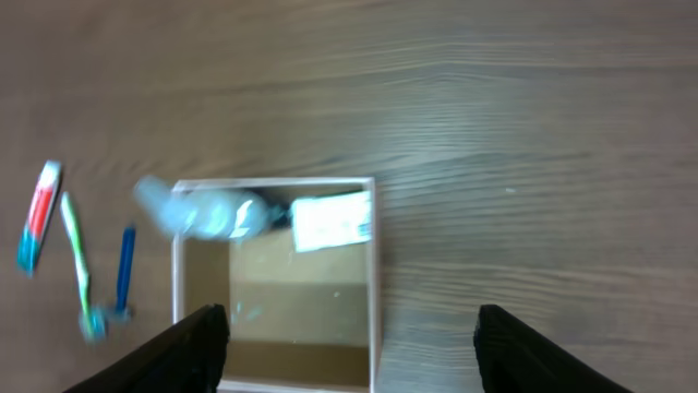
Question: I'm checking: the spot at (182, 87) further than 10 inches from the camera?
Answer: Yep.

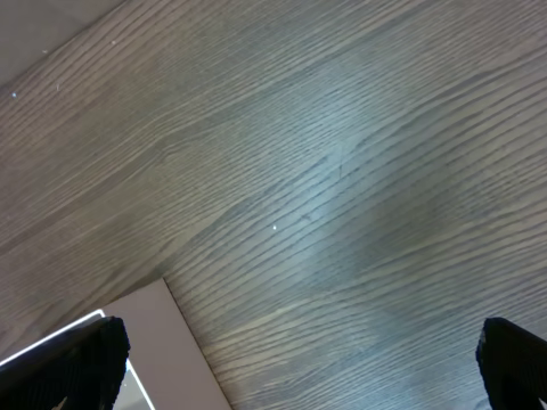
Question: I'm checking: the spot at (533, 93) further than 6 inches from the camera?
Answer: Yep.

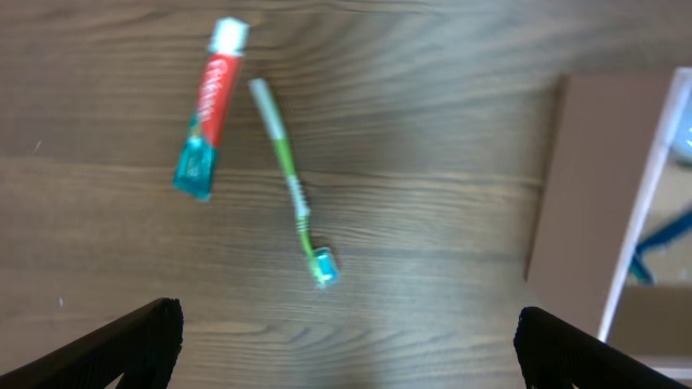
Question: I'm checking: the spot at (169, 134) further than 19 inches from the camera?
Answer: Nope.

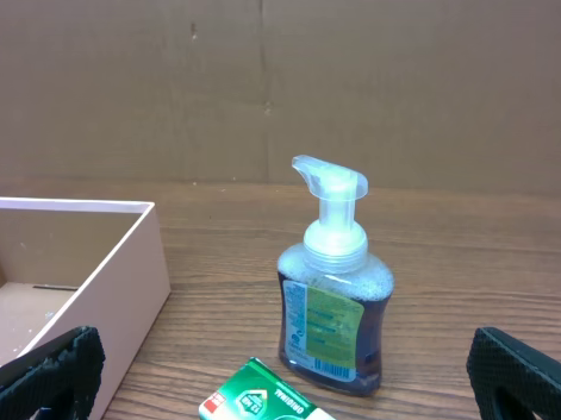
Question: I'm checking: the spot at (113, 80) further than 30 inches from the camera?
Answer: Nope.

